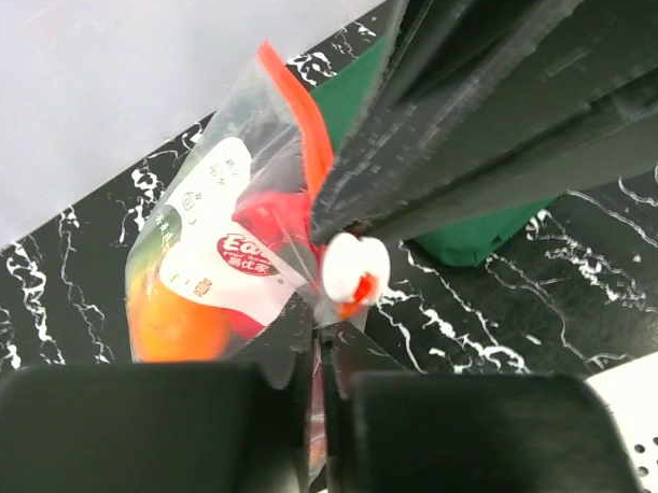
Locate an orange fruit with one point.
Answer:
(179, 319)

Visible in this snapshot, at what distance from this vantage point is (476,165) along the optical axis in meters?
0.081

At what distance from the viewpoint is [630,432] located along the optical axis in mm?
261

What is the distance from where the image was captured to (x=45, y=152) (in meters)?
0.427

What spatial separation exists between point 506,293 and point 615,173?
0.259 metres

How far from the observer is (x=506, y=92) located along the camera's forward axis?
0.213 feet

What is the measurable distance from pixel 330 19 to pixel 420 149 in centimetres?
49.9

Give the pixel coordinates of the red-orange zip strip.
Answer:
[303, 125]

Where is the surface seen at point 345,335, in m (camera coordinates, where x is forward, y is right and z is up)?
(0.101, 0.004, -0.021)

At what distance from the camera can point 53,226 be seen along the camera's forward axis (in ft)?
1.543

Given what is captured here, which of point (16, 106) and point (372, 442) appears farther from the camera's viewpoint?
point (16, 106)

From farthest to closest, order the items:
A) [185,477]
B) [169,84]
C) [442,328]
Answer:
[169,84] > [442,328] > [185,477]

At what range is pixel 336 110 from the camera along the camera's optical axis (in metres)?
0.422

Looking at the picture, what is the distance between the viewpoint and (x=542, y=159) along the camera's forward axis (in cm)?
7.9

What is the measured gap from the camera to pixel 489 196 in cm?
8.8

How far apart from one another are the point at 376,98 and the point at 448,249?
0.807 ft

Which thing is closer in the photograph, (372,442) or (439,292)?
(372,442)

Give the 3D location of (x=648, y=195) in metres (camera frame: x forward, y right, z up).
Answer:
(0.337, 0.258, 0.041)
